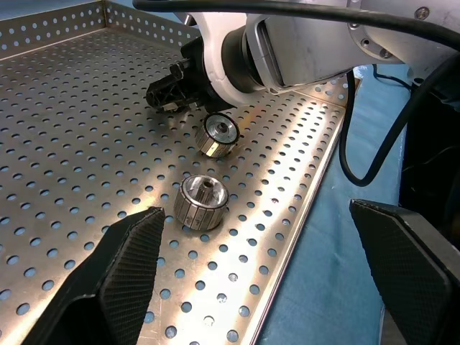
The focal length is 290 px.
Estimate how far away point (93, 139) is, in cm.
27.3
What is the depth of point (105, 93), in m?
0.330
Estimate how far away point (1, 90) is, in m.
0.301
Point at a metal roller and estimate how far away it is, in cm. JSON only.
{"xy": [202, 199], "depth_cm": 20.7}
